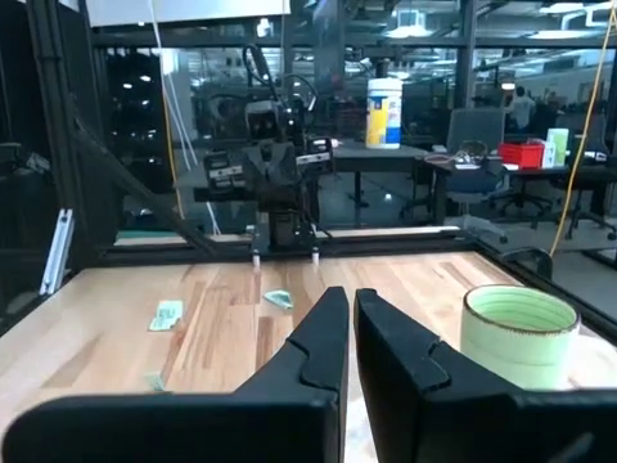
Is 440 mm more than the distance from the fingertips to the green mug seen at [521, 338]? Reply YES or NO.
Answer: YES
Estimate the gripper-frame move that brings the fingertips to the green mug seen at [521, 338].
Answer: right by 140 mm, down by 124 mm and forward by 163 mm
